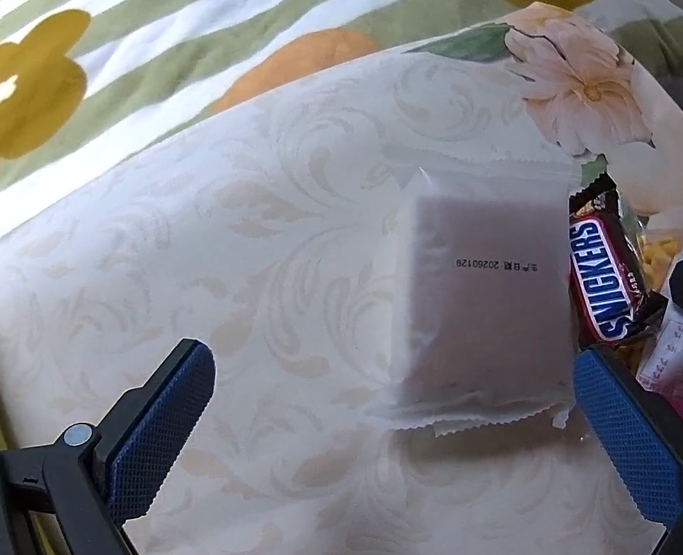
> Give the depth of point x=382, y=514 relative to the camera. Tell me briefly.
Close to 147 mm.
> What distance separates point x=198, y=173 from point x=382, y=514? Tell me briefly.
About 161 mm.
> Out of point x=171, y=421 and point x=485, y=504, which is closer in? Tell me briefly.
point x=171, y=421
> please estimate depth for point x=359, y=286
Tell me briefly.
Close to 168 mm.
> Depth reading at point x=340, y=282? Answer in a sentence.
Its depth is about 168 mm.
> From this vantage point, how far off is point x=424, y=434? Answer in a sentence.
Its depth is about 154 mm.
